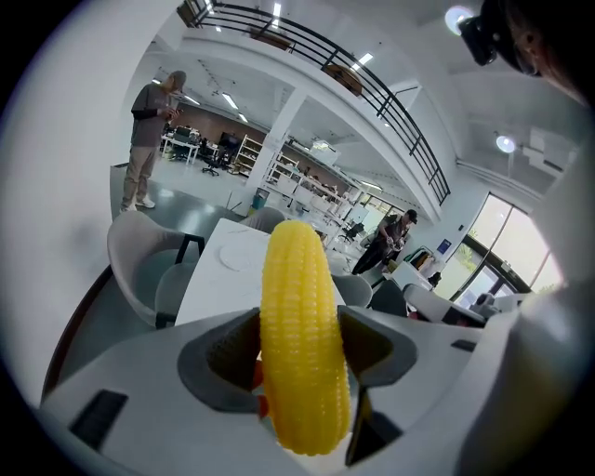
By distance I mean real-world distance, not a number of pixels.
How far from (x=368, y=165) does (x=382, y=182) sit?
83.8cm

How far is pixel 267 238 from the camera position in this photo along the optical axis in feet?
2.731

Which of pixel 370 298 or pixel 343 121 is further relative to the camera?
pixel 343 121

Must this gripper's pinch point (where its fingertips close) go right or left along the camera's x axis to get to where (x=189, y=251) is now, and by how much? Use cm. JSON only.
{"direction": "left", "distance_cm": 117.1}

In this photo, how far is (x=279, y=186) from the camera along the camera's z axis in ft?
7.869

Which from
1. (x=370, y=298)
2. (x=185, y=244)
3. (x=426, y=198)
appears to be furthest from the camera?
(x=426, y=198)

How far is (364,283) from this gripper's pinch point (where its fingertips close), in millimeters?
1014

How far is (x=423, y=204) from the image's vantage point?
3100 millimetres

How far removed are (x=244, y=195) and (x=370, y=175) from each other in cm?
423.7

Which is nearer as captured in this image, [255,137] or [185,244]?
[185,244]

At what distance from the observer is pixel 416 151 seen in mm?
2422

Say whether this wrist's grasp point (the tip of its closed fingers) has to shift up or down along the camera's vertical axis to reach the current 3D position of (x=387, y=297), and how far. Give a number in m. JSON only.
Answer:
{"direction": "down", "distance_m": 0.543}

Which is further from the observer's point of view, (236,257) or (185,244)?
(185,244)

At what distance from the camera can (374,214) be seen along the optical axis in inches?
208.24

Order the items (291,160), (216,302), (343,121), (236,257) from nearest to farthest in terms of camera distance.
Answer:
(216,302) < (236,257) < (343,121) < (291,160)

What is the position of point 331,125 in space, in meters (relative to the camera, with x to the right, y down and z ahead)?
(0.812, -2.710, 2.809)

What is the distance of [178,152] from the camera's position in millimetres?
3879

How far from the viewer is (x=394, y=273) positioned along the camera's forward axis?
1512 mm

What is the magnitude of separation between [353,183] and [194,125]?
7022 mm

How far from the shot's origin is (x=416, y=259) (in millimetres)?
3518

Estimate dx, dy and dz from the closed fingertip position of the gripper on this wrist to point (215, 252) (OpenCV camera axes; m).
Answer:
(-0.342, 0.004, 0.411)

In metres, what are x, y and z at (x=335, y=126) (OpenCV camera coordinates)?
(0.890, -2.655, 2.772)

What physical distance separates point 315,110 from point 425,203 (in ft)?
12.173

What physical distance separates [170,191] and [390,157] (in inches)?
165.60

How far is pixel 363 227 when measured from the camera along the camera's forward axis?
17.952 feet

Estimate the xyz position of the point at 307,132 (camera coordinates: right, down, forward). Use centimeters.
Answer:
(30.3, -336.4, 384.1)

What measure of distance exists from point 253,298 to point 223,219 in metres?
0.511
